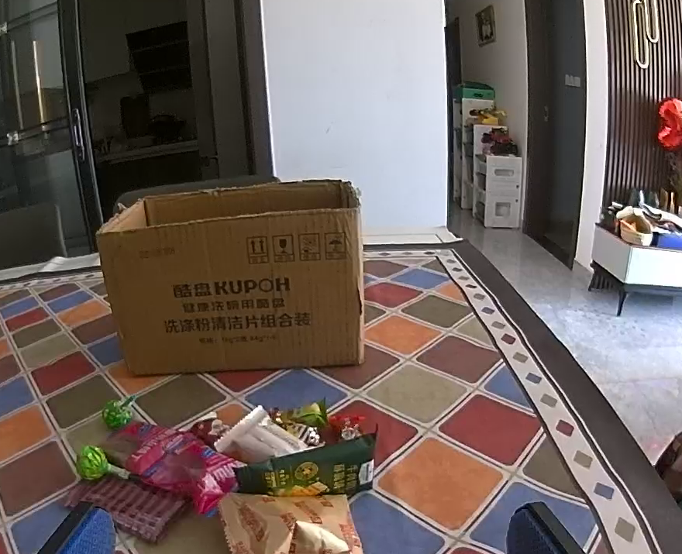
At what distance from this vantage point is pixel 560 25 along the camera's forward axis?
280.1 cm

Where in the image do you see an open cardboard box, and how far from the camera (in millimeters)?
[235, 287], 403 millimeters

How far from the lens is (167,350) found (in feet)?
1.388

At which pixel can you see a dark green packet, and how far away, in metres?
(308,476), 0.261 metres

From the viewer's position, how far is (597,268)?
244.9 centimetres

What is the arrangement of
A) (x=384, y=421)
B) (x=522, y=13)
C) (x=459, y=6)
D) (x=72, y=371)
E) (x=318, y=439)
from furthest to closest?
(x=459, y=6)
(x=522, y=13)
(x=72, y=371)
(x=384, y=421)
(x=318, y=439)

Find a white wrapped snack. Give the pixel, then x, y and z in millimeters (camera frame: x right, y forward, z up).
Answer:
[262,438], at (-52, 301, -106)

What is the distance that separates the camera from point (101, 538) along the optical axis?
0.288ft

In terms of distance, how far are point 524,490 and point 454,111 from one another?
4229 millimetres

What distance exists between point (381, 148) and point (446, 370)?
1.286 meters

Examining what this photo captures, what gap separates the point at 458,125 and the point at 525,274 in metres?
1.851

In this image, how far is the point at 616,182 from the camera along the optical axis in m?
2.360

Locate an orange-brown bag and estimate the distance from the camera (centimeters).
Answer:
(296,538), 21.9 centimeters

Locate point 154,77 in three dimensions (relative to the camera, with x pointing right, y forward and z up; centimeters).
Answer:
(-141.4, 335.0, 163.0)

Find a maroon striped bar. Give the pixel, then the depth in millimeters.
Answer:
[142,507], 265 millimeters

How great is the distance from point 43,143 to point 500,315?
74.32 inches

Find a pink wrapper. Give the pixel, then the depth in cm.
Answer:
[180,461], 28.5 cm

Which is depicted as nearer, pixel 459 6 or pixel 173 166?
pixel 173 166

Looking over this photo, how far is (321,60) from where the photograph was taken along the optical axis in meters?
1.487

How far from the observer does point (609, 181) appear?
236.3 cm

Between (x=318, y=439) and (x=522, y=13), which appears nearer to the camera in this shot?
(x=318, y=439)

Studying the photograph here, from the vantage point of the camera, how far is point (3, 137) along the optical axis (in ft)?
5.287

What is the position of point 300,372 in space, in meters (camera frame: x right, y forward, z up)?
(-0.038, 0.438, -0.088)
